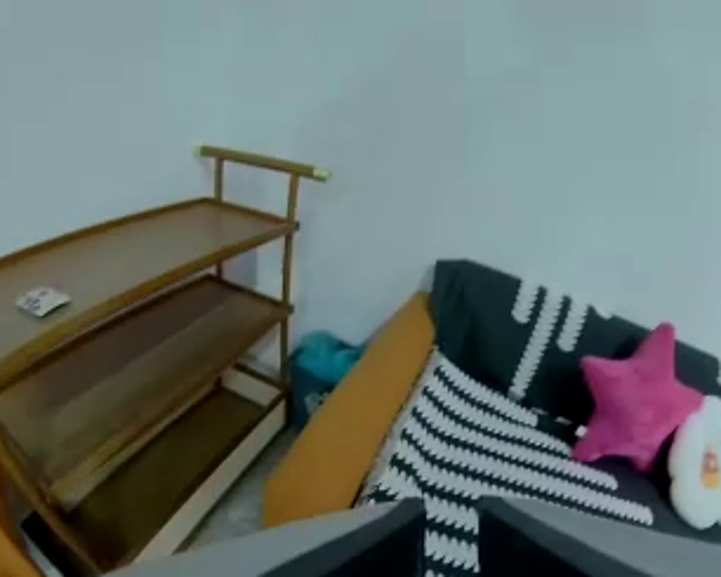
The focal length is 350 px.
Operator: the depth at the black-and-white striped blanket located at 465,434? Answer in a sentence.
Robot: Measured from the camera, the black-and-white striped blanket located at 465,434 is 687 mm away.
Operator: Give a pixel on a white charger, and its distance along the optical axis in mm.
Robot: I can't spot any white charger.
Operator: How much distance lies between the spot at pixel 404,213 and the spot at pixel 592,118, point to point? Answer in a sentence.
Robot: Taking depth into account, the spot at pixel 404,213 and the spot at pixel 592,118 are 466 mm apart.
